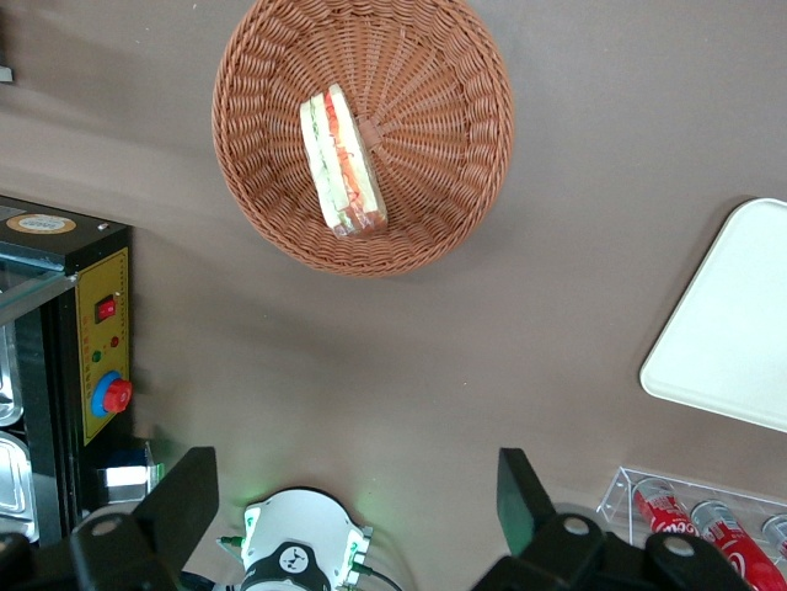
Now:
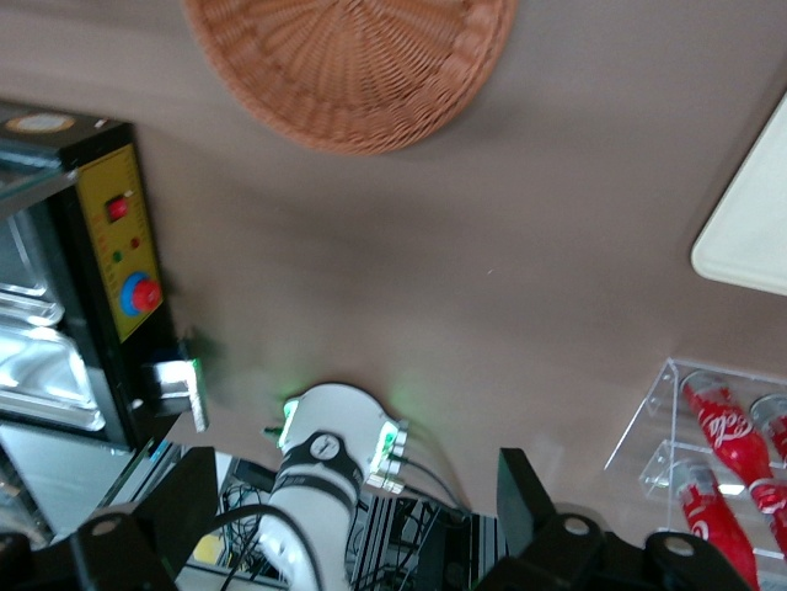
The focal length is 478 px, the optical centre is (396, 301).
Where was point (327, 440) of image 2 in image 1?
[296, 552]
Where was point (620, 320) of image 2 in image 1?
[579, 431]
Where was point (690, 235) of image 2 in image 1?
[639, 358]
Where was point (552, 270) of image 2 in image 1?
[521, 384]
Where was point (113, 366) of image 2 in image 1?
[70, 471]
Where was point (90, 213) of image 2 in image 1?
[81, 314]
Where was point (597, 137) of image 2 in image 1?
[563, 274]
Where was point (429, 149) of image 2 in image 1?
[419, 273]
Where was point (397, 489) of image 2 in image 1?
out of view
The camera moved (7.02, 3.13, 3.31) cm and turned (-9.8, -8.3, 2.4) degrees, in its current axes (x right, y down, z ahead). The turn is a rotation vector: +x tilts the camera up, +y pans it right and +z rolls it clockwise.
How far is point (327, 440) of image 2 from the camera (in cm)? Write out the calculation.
Match in image 1: (296, 552)
Lens distortion: small
With the camera's turn undone = (296, 552) rotated by (9.8, 8.3, -2.4) degrees = (379, 454)
Parallax in x = 379 - 327 = 52 px
Pixels from centre = 379 - 396 = -17 px
Depth = (focal length * move right - pixels from centre * move ahead) / parallax = (478 * 7.02 - (-17) * 3.31) / 52 = (3355.56 - (-56.27)) / 52 = 3411.83 / 52 = 65.6 cm
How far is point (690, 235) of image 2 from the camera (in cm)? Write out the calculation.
Match in image 1: (639, 358)
Lens distortion: small
With the camera's turn undone = (639, 358) rotated by (9.8, 8.3, -2.4) degrees = (733, 265)
Parallax in x = 733 - 690 = 43 px
Pixels from centre = 733 - 396 = 337 px
Depth = (focal length * move right - pixels from centre * move ahead) / parallax = (478 * 7.02 - 337 * 3.31) / 43 = (3355.56 - 1115.47) / 43 = 2240.09 / 43 = 52.1 cm
